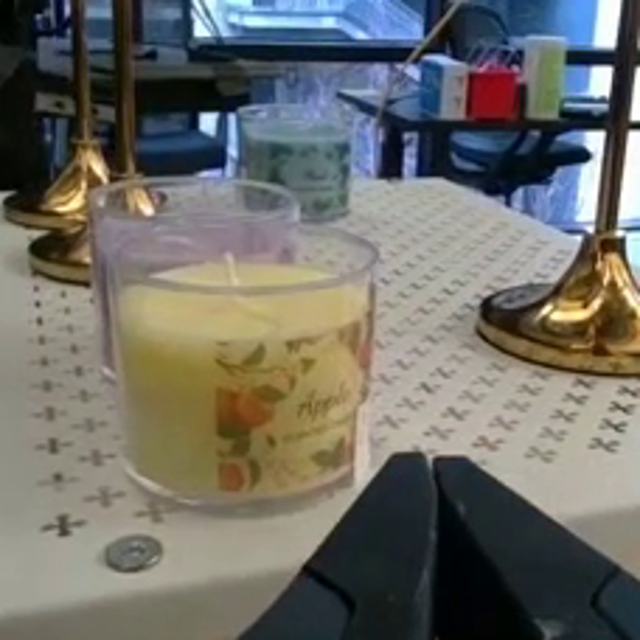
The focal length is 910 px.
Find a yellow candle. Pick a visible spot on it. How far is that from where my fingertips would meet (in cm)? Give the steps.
Where the fingertips would meet: at (445, 488), depth ≈ 10.9 cm
Yellow candle: at (242, 360), depth ≈ 15.6 cm
Ahead = object depth − fingertip depth = 15.6 − 10.9 = 4.7 cm
Right of the fingertips ≈ -3.0 cm
Down from the fingertips ≈ -1.4 cm
Total distance = √(ahead² + right² + down²) = √(4.7² + (-3.0)² + (-1.4)²) = 5.7 cm
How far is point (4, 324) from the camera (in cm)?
25.6
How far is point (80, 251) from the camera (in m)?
0.32
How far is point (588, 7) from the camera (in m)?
4.18
